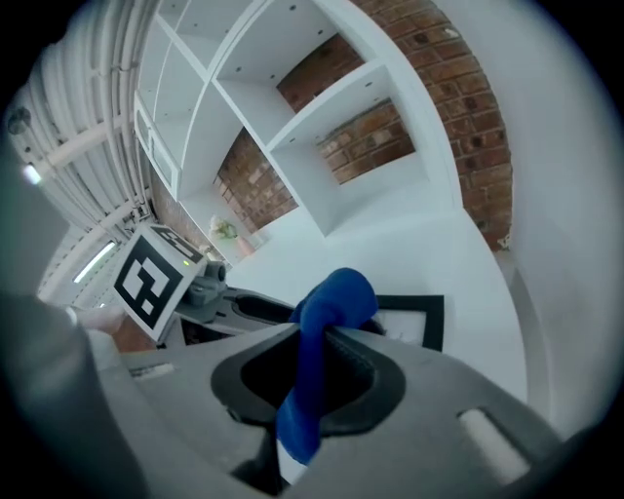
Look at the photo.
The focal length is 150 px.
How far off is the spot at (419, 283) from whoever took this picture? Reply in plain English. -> Looking through the camera, the spot at (419, 283) is about 14.2 centimeters away.
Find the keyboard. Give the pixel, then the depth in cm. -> There isn't a keyboard in this view.
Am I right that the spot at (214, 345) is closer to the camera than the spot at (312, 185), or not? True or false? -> true
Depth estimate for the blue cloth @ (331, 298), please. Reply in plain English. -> In camera coordinates, the blue cloth @ (331, 298) has a depth of 10.7 centimeters.
